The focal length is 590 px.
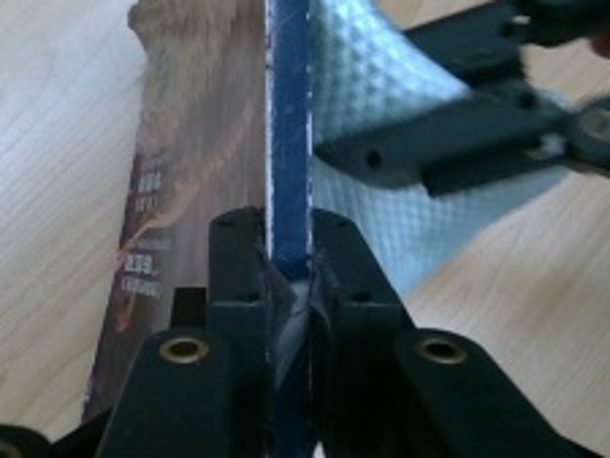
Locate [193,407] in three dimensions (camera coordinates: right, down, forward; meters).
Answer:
(-0.012, 0.019, 0.061)

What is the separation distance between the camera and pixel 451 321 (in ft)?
1.006

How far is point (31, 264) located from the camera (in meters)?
0.249

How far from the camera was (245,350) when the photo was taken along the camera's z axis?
0.077m

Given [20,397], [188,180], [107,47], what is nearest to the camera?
[188,180]

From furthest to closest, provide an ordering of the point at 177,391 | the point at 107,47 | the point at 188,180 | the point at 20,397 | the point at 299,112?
the point at 107,47 → the point at 20,397 → the point at 188,180 → the point at 299,112 → the point at 177,391

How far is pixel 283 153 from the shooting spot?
8.6 centimetres

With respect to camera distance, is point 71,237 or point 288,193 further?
point 71,237

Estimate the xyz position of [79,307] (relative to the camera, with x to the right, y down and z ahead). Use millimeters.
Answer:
(-101, 35, 253)

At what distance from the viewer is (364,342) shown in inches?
3.06

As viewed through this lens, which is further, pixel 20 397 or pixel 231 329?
pixel 20 397

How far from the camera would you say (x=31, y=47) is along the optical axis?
262 millimetres

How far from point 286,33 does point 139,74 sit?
0.211 m

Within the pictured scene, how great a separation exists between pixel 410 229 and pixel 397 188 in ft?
0.087

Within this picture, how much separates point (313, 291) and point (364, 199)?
2.19 inches

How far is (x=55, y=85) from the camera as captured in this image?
0.264m

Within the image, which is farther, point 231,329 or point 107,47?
point 107,47

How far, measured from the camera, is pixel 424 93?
0.372ft

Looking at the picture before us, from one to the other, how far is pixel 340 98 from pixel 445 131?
0.068 ft

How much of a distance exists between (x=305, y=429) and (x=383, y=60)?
2.60 inches

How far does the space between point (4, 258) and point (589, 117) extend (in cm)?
23.0

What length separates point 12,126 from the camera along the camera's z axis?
0.835ft

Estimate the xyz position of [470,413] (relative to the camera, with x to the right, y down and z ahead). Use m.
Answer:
(0.017, 0.019, 0.064)
